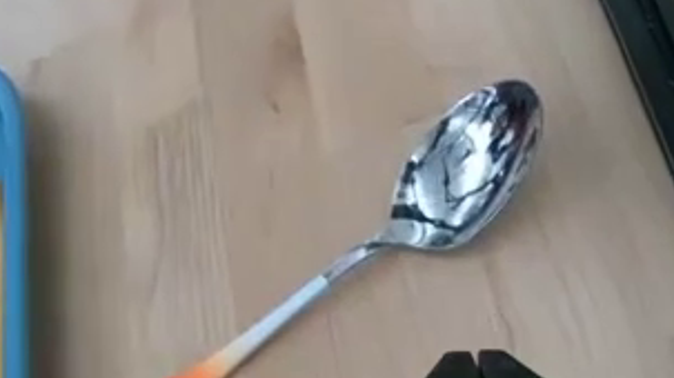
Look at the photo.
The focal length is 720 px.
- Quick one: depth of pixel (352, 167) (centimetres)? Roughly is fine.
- about 27 centimetres
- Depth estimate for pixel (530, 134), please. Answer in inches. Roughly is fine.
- about 8 inches
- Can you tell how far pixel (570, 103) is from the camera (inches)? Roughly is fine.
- about 9 inches
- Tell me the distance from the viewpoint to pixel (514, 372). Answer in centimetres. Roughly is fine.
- about 9 centimetres
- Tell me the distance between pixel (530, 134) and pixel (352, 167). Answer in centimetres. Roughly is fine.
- about 7 centimetres
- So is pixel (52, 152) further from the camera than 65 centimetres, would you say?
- no
